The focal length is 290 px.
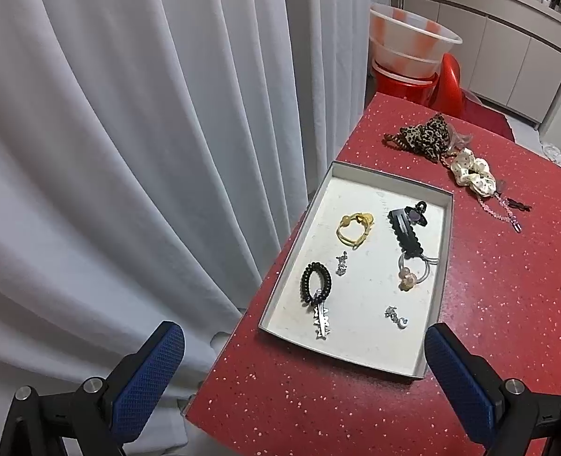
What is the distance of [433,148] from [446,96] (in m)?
0.503

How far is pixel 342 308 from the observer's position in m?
0.357

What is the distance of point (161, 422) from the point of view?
0.725 metres

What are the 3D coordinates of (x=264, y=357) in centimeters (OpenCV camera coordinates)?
(-2.2, 16.3, 34.1)

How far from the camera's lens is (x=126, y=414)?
6.3 centimetres

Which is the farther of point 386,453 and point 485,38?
point 485,38

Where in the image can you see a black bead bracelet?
[314,284]

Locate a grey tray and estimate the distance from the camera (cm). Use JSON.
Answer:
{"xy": [438, 291], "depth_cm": 33.4}

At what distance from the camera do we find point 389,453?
0.247 m

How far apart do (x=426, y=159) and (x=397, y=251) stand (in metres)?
0.222

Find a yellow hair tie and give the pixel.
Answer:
(354, 228)

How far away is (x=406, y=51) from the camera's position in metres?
0.944

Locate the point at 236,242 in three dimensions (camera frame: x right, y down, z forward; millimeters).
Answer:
(-92, 31, 607)

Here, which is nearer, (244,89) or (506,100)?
(244,89)

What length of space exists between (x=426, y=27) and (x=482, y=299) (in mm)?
1407

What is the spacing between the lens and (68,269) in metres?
0.306

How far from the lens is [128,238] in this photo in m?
0.406

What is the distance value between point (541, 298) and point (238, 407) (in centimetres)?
47.7

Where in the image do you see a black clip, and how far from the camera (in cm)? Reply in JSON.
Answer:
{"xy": [405, 228], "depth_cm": 40.0}

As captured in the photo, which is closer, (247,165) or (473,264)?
(473,264)

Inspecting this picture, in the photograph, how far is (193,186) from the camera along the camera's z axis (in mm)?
454
